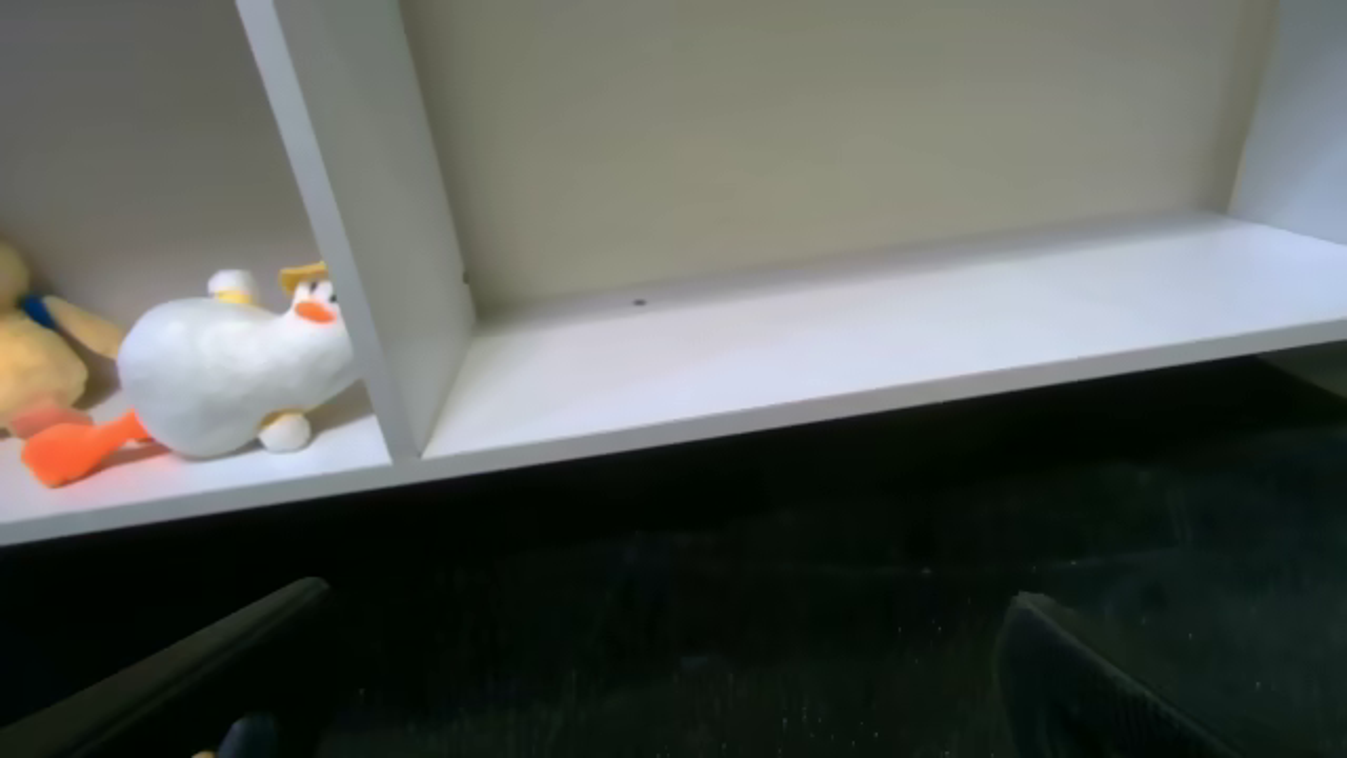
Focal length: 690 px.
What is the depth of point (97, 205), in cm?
37.7
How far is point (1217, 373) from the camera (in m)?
0.468
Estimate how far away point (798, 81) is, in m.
0.404
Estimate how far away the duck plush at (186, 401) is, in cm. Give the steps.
Actual span ~ 6.9 cm
Edges: (172, 303), (195, 455)
Span in the image = sqrt((195 - 172)**2 + (455 - 303)**2) = 154 px
Depth = focal length * actual span / span in the image = 690 * 6.9 / 154 = 30.9 cm
